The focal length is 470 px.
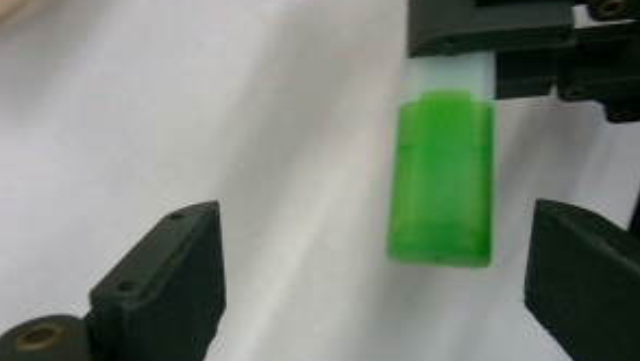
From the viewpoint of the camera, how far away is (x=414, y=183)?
115mm

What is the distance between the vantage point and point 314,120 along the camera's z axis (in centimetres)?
20.1

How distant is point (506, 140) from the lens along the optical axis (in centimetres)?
21.1

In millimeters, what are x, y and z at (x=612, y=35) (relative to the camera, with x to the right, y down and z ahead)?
(81, -40, 128)

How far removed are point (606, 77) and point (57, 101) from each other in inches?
7.61

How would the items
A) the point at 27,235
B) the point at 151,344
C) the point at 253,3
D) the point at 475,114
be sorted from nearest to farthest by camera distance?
the point at 151,344
the point at 475,114
the point at 27,235
the point at 253,3

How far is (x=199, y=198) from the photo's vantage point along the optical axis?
0.617 feet

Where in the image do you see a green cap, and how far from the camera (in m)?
(440, 177), 0.113 m

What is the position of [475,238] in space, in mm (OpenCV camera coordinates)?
(37, 14, 109)

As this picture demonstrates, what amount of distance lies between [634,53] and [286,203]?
12.7cm

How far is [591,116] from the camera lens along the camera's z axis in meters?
0.219

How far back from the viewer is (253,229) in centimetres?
18.8

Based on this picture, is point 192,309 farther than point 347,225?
No

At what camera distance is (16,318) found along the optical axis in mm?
171

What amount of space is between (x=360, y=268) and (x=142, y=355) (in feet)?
0.425

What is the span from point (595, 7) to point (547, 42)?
1.2 cm

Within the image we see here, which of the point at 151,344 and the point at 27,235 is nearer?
the point at 151,344

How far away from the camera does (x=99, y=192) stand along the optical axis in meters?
0.184
